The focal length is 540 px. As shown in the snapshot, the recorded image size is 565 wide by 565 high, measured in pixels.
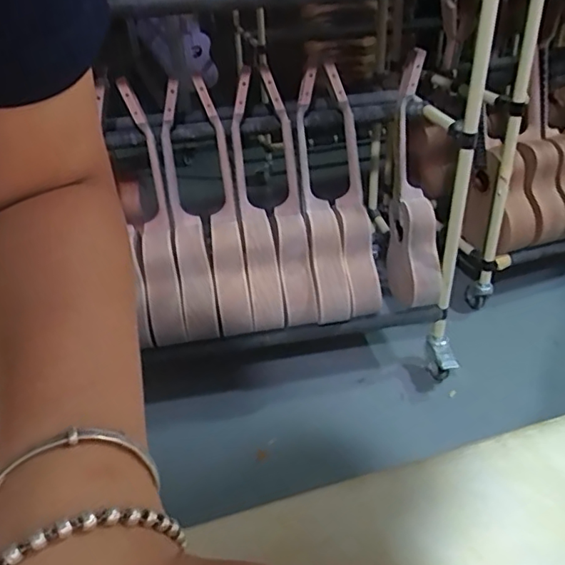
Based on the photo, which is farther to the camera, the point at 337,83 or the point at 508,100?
the point at 508,100

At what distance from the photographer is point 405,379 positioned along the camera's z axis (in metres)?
1.356

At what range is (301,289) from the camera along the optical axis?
3.969 feet

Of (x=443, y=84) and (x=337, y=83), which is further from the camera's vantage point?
(x=443, y=84)

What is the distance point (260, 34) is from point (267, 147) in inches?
18.04

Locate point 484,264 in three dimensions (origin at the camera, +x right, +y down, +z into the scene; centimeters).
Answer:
(56.6, -5.1, 150.4)

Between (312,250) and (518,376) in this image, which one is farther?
(518,376)

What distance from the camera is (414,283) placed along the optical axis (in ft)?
4.130

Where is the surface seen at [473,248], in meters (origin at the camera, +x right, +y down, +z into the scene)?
(0.541, -0.096, 1.525)

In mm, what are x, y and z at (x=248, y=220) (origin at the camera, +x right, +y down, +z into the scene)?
(-76, -139, 1200)

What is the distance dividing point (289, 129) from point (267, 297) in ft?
1.239

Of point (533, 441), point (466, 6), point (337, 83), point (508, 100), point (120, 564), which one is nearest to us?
point (120, 564)

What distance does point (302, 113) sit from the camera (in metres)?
1.188

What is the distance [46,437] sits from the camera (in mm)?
163

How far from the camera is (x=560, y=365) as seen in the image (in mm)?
1415

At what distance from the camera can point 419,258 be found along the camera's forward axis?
124.3 centimetres

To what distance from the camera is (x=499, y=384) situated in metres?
1.566

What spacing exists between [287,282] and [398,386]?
40.5cm

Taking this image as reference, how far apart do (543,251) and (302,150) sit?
0.793 meters

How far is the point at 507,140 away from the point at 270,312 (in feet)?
2.472

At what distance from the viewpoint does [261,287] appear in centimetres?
119.1

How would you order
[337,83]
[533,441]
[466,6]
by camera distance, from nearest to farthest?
[533,441]
[337,83]
[466,6]

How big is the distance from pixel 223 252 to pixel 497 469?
38.47 inches
